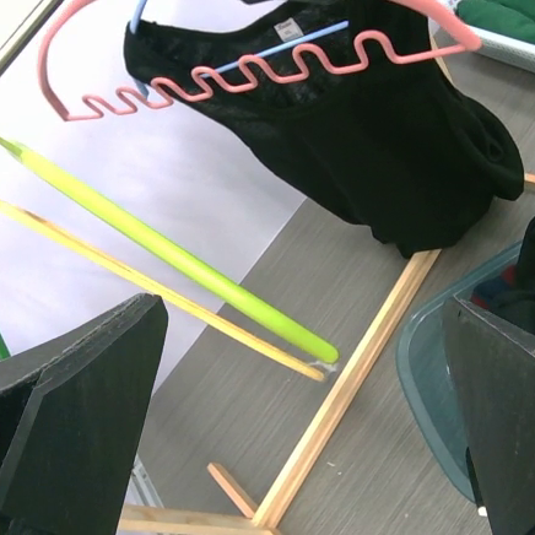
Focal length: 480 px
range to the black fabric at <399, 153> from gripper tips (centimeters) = 38.9
